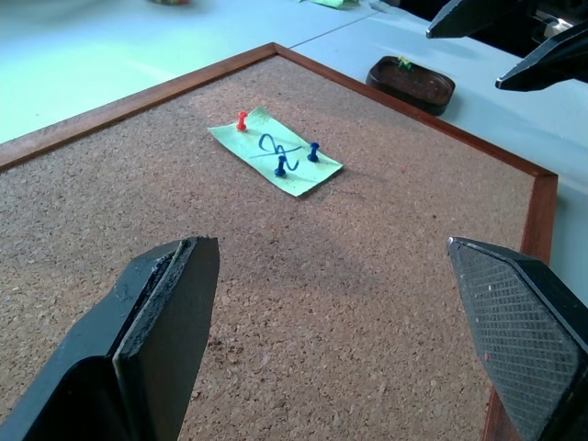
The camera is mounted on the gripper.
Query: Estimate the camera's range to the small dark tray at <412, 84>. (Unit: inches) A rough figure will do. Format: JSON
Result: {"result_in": 15}
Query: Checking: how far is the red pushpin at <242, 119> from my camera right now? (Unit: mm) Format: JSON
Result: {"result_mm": 255}
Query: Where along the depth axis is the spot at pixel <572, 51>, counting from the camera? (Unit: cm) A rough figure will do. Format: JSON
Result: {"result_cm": 18}
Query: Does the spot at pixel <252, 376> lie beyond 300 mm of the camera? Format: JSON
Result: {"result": false}
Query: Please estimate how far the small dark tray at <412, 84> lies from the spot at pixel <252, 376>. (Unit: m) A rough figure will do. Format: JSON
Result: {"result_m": 0.34}
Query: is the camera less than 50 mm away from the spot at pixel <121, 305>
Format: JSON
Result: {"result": false}
